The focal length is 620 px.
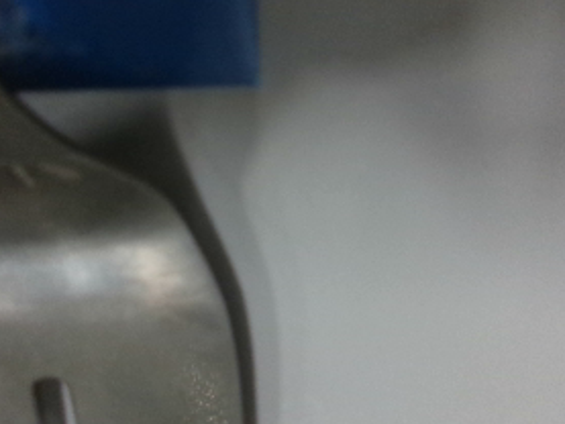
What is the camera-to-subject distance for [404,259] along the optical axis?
72mm

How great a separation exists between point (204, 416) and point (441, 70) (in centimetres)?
4.9

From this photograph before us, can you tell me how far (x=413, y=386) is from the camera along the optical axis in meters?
0.076

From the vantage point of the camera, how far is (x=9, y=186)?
68mm

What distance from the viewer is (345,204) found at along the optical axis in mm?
70

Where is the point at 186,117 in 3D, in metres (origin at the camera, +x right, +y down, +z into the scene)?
(-0.010, -0.010, 0.067)

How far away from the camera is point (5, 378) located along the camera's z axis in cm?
7.6

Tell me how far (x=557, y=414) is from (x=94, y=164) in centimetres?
6.3

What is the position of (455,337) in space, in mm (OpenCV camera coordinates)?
(21, 15, 75)

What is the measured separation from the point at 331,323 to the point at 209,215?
0.019 meters

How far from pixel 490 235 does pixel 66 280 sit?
0.049 metres

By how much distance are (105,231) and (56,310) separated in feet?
0.038

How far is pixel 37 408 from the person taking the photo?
7.8 cm

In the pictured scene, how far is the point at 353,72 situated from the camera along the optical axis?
0.066 m

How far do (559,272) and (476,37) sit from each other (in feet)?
0.095

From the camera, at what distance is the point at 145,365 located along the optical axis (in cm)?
7.6

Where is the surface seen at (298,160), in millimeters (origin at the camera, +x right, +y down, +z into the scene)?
(2, -6, 68)

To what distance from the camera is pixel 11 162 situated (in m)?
0.067
